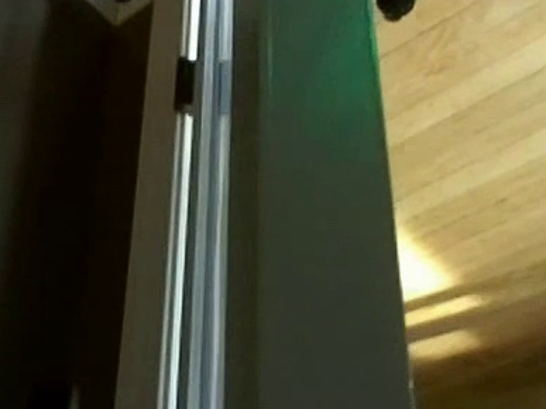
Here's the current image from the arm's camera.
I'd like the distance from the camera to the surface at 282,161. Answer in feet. 0.8ft from the camera.
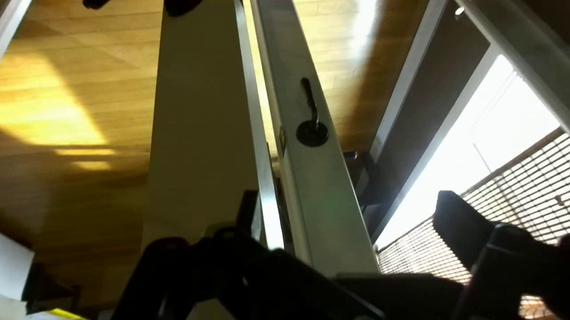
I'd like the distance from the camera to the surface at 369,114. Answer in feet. 6.7ft from the camera.
